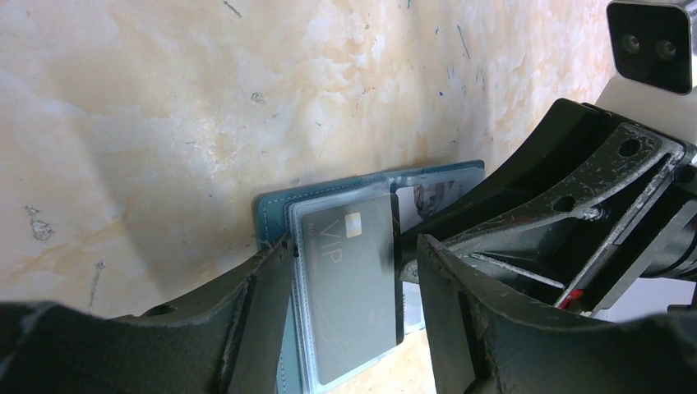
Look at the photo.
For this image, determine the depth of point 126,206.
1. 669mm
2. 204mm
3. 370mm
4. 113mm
4
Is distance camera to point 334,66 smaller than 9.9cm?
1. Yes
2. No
2
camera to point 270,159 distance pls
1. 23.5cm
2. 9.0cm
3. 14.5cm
3
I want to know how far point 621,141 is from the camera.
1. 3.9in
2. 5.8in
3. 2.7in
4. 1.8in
2
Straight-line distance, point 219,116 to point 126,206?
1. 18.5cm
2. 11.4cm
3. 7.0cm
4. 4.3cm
4
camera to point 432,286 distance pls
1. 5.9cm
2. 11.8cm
2
